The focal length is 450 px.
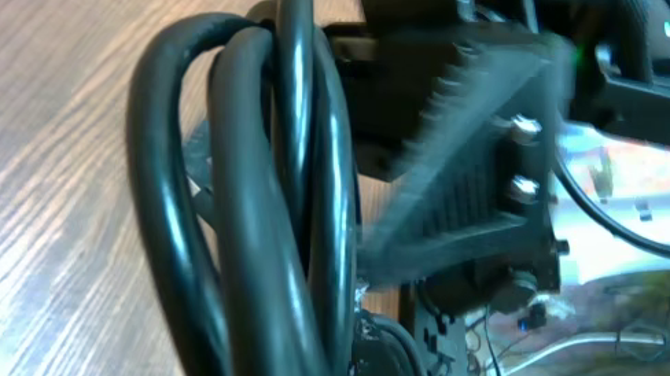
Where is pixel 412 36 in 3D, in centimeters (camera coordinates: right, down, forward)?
(2.9, -5.7, 16.5)

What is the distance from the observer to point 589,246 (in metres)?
0.348

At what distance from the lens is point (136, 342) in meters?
0.310

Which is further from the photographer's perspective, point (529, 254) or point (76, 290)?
point (529, 254)

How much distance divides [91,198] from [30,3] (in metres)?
0.196

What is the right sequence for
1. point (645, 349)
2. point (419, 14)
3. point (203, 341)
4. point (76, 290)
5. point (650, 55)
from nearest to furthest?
1. point (203, 341)
2. point (419, 14)
3. point (650, 55)
4. point (76, 290)
5. point (645, 349)

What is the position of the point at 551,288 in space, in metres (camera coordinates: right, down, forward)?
(0.179, 0.084, 0.371)

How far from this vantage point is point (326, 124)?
84mm

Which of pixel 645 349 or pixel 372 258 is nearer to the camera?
pixel 372 258

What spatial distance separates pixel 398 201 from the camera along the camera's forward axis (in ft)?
0.377

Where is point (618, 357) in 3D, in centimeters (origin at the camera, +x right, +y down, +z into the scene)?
(75.9, 45.4, 119.9)

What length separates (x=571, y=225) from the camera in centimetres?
35.7

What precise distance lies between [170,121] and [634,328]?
1.409 meters

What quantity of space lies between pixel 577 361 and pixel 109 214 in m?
1.361

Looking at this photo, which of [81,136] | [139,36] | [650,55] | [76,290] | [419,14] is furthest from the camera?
[139,36]

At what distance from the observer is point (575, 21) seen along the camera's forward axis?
0.218 meters

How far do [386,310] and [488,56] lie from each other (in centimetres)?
36.0

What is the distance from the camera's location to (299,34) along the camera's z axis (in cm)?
8.6

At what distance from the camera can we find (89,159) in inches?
13.79

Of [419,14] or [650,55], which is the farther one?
[650,55]

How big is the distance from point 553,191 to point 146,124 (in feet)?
0.406

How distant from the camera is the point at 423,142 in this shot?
12.1 cm

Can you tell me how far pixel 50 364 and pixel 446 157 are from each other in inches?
11.21
